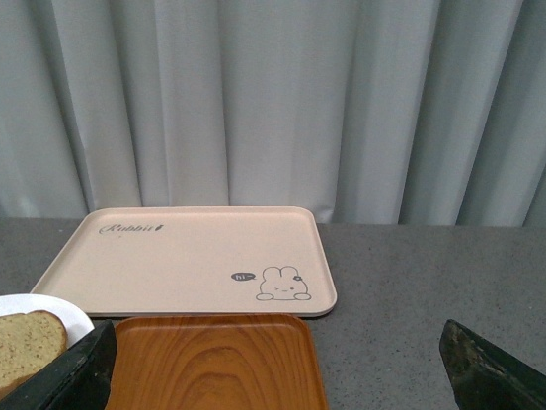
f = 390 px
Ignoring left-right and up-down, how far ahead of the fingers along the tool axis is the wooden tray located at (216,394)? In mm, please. 171 mm.
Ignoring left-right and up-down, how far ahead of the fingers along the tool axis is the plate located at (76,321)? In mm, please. 240 mm.
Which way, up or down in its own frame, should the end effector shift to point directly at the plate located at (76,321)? Shift down.
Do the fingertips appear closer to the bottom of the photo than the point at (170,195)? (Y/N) Y.
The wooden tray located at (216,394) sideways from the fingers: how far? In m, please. Roughly 0.03 m left.
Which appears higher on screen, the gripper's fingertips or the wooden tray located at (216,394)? In the image, the gripper's fingertips appear higher than the wooden tray located at (216,394).
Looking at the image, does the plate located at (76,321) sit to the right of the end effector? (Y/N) N.
